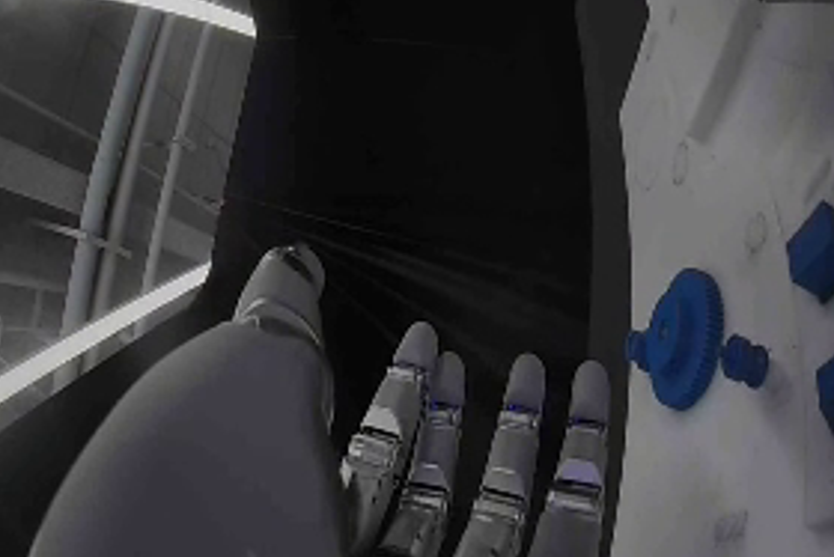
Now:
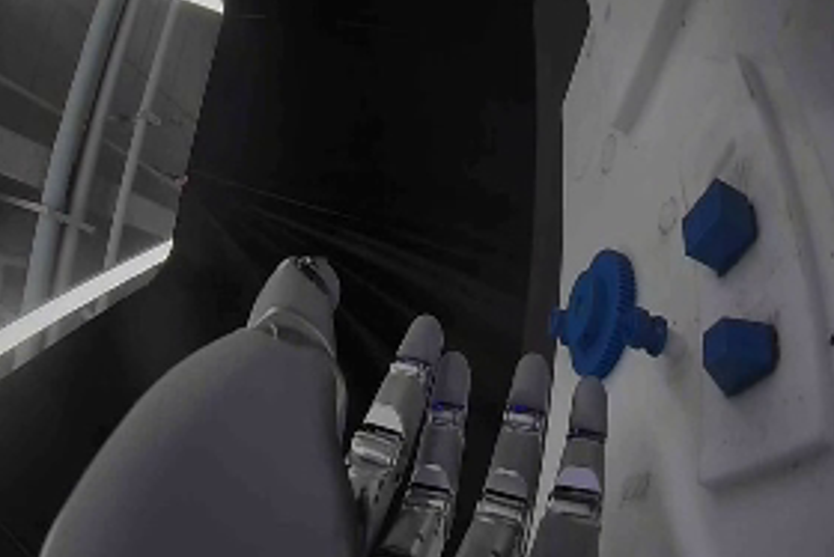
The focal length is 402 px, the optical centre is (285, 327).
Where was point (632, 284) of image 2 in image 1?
[720, 306]
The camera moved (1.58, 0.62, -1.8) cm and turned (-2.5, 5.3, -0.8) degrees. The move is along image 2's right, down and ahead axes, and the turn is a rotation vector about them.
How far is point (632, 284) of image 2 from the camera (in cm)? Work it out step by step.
Same point in image 1: (720, 306)
Lens distortion: too large to triangulate
Estimated depth ~ 15.2 cm
